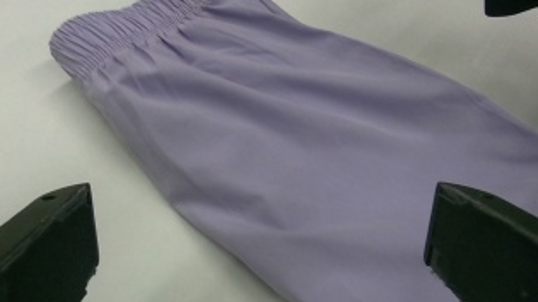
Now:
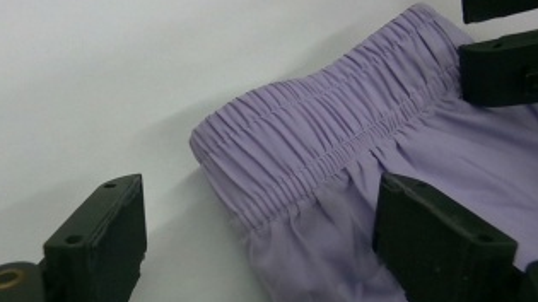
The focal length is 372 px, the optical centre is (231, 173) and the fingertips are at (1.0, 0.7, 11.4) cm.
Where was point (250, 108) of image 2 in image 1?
[76, 24]
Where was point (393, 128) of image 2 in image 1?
[176, 21]
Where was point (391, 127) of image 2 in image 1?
[175, 21]
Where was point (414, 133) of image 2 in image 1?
[189, 22]
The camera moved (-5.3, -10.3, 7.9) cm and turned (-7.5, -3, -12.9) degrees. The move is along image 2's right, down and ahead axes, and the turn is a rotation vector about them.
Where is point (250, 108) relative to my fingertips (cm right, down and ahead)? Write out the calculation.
In image 1: (76, 24)
Lens distortion: small
Corrected for the turn = (76, 24) rotated by (7.5, 3, 12.9) degrees = (133, -63)
Parallax in y = -63 - 108 = -171 px
Pixels from centre = -63 - 173 = -236 px
Depth = (focal length * move down - pixels from centre * move ahead) / parallax = (372 * (-10.3) - (-236) * 7.9) / (-171) = (-3831.6 - (-1864.4)) / (-171) = -1967.2 / (-171) = 11.5 cm
Right of the camera = (x - centre x) * depth / focal length = (250 - 231) * 11.5 / 372 = 0.6 cm
Down from the camera = (y - centre y) * depth / focal length = (108 - 173) * 11.5 / 372 = -2.0 cm
Offset = (right, down, depth) - fingertips = (0.6, -2.0, 11.5) - (1.0, 0.7, 11.4) = (-0.4, -2.7, 0.1) cm
Between the fingers? no
